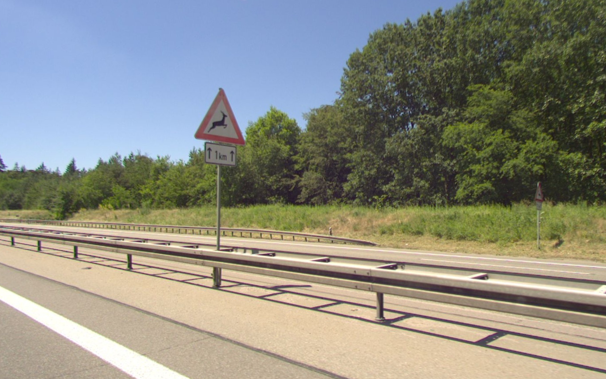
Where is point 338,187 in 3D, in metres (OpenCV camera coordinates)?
(4.38, -0.25, 53.98)

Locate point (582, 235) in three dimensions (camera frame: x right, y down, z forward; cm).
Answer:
(1456, 234, 2197)

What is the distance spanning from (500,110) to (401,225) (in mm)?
12747

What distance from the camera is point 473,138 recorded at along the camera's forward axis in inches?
1344

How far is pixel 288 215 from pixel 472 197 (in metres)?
16.2

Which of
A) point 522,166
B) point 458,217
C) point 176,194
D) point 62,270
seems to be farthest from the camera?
point 176,194

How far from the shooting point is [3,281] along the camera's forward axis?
970 cm

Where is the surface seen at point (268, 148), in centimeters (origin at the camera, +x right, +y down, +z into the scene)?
(-444, -512, 5799)

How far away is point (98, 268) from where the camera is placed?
1165 cm

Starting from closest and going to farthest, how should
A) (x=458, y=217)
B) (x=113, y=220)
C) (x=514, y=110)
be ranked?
(x=458, y=217), (x=514, y=110), (x=113, y=220)

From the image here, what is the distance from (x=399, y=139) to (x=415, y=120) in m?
2.22

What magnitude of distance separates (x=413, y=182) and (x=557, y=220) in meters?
21.7

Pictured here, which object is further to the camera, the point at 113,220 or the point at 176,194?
the point at 176,194

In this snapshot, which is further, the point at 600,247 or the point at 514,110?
the point at 514,110

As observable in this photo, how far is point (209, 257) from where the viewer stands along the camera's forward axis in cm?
826

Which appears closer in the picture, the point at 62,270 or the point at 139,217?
the point at 62,270

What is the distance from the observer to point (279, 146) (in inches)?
2391

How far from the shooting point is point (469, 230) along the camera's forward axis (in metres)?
26.1

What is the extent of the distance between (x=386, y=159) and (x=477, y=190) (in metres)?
13.8

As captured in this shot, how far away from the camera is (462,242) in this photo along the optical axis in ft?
84.2

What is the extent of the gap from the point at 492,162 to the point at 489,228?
8845 millimetres

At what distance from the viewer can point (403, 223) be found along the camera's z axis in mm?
29736

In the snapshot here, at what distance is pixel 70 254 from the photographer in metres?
15.9
